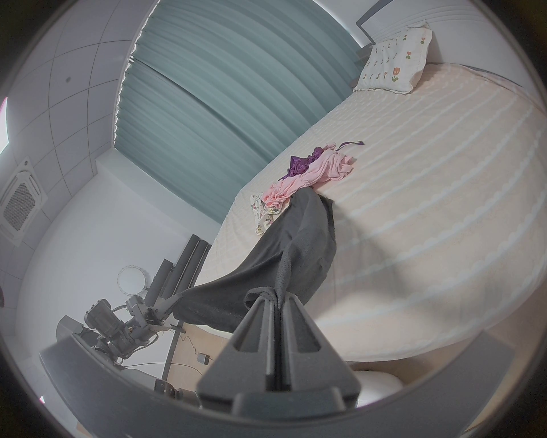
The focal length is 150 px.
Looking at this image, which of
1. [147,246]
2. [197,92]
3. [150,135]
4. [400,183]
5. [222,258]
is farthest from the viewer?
[147,246]

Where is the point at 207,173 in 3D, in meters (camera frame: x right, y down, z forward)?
(-0.978, -0.683, 2.033)

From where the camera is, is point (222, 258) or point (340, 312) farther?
point (222, 258)

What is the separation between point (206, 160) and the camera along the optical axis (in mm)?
1868

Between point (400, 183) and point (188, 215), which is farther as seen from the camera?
point (188, 215)

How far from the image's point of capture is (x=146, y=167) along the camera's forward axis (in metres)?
2.048

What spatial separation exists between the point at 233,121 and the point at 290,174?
1.314 m

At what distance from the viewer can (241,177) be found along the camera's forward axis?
6.606 feet

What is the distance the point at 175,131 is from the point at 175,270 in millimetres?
2057

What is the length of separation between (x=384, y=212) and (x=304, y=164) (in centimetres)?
40.5

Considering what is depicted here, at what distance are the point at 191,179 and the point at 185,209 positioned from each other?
656 millimetres

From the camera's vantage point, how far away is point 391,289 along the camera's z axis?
0.191m

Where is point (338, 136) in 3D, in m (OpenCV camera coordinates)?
(0.327, -0.416, 0.648)

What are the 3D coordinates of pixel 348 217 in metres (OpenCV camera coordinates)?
(0.193, -0.005, 0.354)

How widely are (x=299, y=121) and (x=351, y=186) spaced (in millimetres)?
1366

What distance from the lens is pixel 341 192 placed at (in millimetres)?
424

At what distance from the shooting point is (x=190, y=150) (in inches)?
69.79

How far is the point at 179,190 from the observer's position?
7.695ft

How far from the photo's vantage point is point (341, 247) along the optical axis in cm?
32.4

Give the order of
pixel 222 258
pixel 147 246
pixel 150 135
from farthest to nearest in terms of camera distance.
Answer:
pixel 147 246 > pixel 150 135 > pixel 222 258

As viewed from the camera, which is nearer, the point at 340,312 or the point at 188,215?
the point at 340,312

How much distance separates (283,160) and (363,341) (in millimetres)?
1187

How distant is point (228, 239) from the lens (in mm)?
995
